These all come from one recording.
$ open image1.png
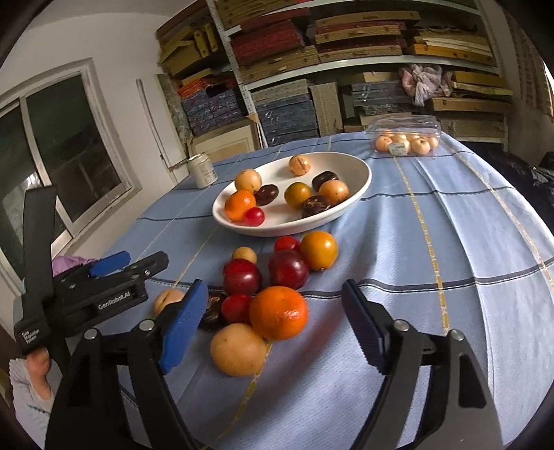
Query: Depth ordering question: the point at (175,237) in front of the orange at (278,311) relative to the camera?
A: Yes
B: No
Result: B: No
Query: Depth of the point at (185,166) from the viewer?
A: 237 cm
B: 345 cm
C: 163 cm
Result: C: 163 cm
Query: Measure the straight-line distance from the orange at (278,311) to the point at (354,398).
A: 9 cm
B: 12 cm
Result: A: 9 cm
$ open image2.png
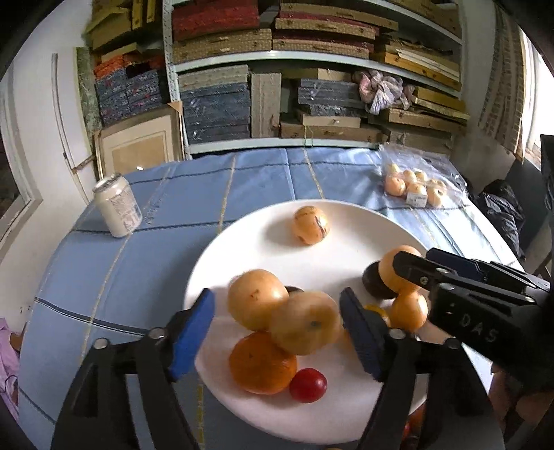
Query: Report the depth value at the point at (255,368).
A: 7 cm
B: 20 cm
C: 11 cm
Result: C: 11 cm
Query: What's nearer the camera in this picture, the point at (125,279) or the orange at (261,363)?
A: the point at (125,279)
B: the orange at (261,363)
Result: B: the orange at (261,363)
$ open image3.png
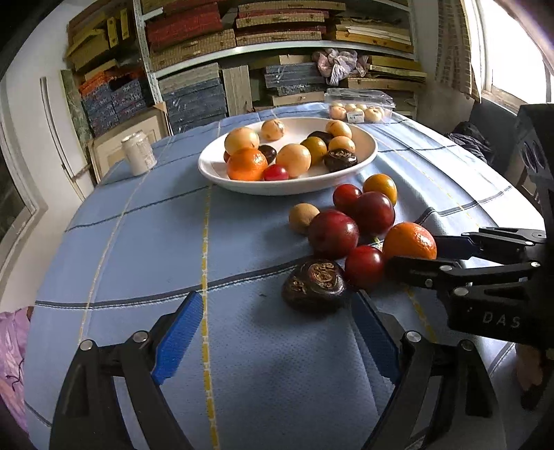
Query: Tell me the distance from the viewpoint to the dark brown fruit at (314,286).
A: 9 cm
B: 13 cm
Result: B: 13 cm
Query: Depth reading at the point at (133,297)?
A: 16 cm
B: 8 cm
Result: A: 16 cm
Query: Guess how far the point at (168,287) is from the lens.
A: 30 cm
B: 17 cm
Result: B: 17 cm
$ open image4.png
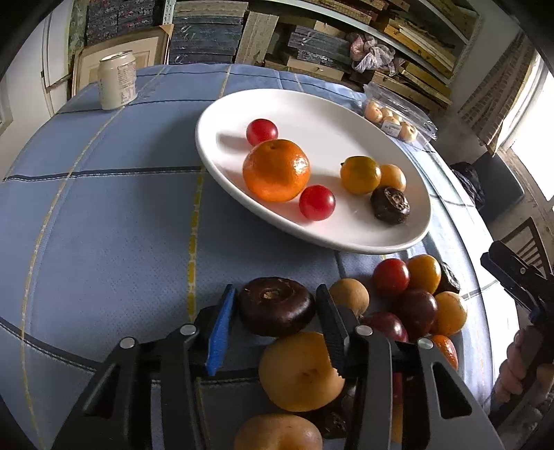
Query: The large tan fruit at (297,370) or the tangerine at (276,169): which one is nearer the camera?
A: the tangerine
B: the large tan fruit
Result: B: the large tan fruit
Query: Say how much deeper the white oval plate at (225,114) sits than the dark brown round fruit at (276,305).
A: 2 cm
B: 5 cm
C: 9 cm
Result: C: 9 cm
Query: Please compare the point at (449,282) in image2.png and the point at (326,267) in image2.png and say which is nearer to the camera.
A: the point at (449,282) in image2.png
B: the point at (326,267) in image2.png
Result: A: the point at (449,282) in image2.png
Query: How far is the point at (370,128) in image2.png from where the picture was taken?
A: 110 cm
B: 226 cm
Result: A: 110 cm
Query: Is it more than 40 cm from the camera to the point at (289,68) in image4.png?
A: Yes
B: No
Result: A: Yes
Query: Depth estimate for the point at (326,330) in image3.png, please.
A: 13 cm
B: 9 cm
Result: A: 13 cm
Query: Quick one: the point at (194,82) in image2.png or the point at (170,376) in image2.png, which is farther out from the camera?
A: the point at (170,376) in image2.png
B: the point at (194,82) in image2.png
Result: B: the point at (194,82) in image2.png
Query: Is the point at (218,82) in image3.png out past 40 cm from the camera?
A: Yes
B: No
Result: A: Yes
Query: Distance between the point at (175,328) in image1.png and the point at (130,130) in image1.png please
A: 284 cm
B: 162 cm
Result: B: 162 cm
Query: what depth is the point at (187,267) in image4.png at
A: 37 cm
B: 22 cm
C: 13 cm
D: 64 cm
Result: C: 13 cm
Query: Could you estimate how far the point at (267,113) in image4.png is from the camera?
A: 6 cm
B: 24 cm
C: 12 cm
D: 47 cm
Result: B: 24 cm
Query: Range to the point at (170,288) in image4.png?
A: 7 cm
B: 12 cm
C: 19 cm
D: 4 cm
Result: B: 12 cm
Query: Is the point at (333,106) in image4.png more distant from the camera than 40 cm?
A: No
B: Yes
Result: A: No
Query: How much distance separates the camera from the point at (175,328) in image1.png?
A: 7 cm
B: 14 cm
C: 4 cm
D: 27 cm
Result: A: 7 cm
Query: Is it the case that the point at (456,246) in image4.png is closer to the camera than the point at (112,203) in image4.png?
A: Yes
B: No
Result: B: No
